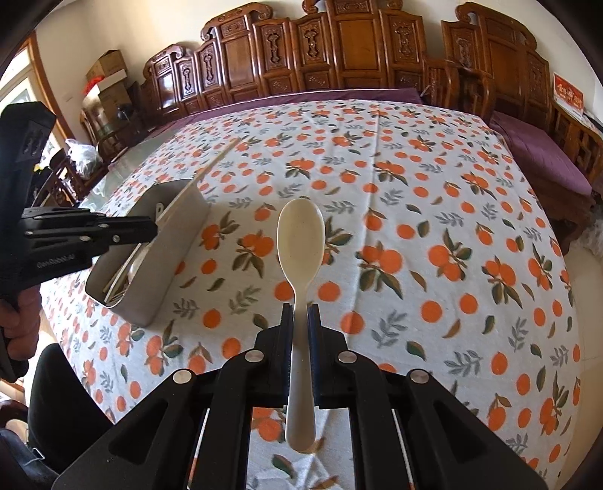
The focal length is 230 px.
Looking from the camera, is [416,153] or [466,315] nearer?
[466,315]

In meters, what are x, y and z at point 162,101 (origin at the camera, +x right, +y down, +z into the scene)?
(-1.113, -1.237, 1.333)

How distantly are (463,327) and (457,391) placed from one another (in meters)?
0.057

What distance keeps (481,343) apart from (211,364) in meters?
0.247

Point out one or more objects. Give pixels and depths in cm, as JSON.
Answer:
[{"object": "spoon", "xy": [300, 241], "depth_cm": 15.1}]

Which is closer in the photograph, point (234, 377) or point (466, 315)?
point (234, 377)

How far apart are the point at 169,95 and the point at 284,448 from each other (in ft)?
6.793

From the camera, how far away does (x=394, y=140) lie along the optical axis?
356 mm

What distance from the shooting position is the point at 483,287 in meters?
0.176

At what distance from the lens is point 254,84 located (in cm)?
110.0

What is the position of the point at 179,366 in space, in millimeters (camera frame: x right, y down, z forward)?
(-120, 112, 189)

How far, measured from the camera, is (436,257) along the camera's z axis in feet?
0.683

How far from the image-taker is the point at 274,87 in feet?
3.565

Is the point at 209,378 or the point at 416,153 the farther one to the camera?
the point at 416,153

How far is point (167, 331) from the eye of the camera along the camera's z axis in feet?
0.709

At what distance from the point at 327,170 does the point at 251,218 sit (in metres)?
0.134

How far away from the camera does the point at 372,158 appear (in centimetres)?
33.0

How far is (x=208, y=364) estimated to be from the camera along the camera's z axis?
0.187 m
